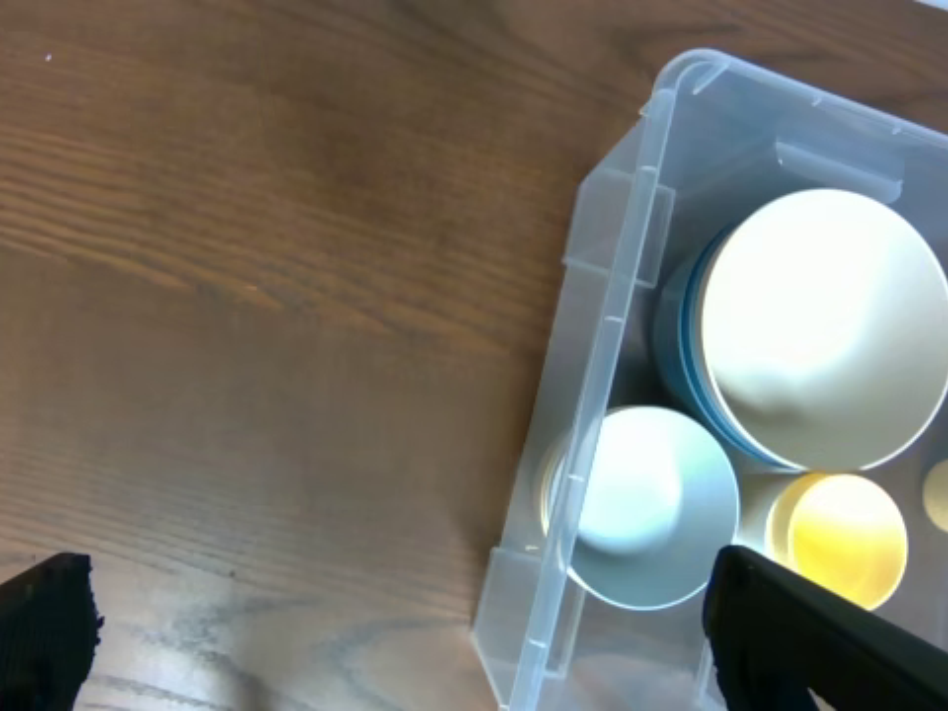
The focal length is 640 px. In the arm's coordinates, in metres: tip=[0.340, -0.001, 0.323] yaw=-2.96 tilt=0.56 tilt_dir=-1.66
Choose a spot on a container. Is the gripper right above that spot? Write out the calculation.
Container: at (741, 139)
Where the gripper would land: (299, 447)
Gap right in the picture ≈ 0.262 m
Gap up in the picture ≈ 0.193 m
Picture right, in the arm's axes = (cos(yaw), sin(yaw)) = (cos(-2.96), sin(-2.96)) = (-0.984, -0.181)
Picture up, in the arm's axes = (-sin(yaw), cos(yaw)) = (0.181, -0.984)
Move = gap right * picture right + gap up * picture up = 0.262 * (-0.984, -0.181) + 0.193 * (0.181, -0.984) = (-0.223, -0.237) m
Goal = tip + move = (0.340, -0.001) + (-0.223, -0.237) = (0.117, -0.238) m
Distance to move = sqrt((-0.223)^2 + (-0.237)^2) = 0.325 m
Lined up (within 0.02 m)? 0.325 >= 0.02, so no
